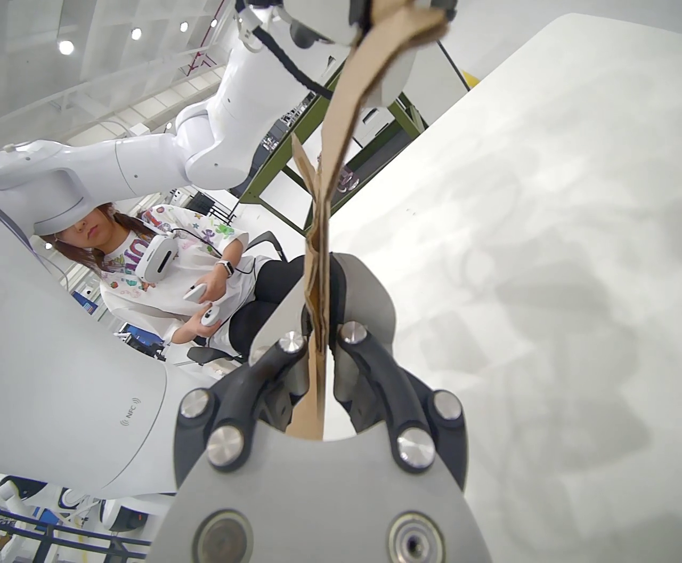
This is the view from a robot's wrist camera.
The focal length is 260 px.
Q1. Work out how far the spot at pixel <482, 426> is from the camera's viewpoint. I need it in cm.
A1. 19.5

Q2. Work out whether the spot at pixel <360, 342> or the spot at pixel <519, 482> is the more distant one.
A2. spot at pixel <519, 482>

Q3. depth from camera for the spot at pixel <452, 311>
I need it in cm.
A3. 27.1

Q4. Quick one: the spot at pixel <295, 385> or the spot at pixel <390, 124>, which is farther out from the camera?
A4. spot at pixel <390, 124>

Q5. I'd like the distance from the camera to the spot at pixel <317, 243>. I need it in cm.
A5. 9.1

